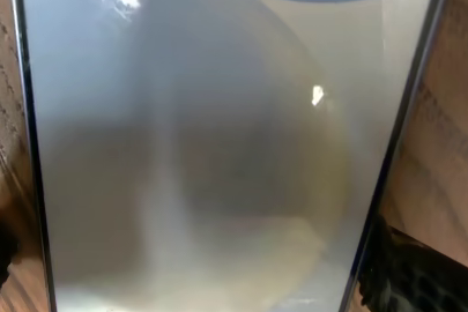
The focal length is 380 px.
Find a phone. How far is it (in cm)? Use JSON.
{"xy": [227, 19], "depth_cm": 7.3}
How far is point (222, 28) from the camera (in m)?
0.074
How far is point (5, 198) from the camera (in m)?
0.092
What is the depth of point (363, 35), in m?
0.075
